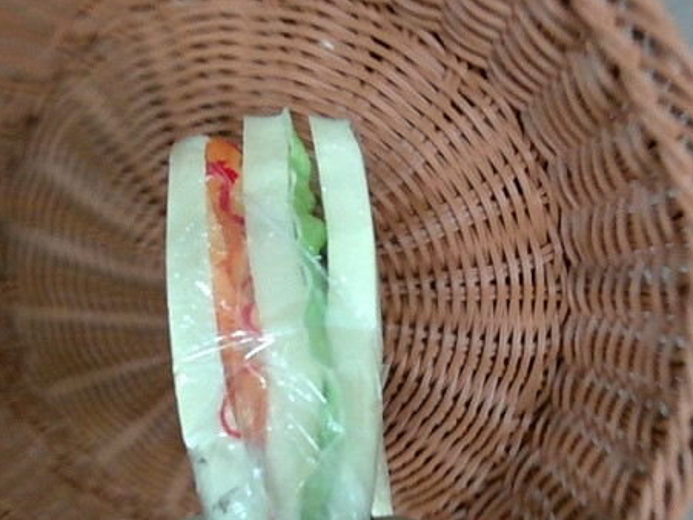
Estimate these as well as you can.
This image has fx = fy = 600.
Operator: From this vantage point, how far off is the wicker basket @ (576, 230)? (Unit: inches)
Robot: Depth: 7.5 inches.
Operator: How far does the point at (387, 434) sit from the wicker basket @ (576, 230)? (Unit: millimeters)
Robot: About 99 millimeters apart.
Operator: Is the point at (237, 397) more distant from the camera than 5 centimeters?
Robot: yes
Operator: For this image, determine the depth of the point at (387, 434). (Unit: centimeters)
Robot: It's 22.0 centimeters away.
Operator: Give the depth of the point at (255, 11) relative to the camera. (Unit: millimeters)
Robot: The camera is 203 millimeters from the point at (255, 11).
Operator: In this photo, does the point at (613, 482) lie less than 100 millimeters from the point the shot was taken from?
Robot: no
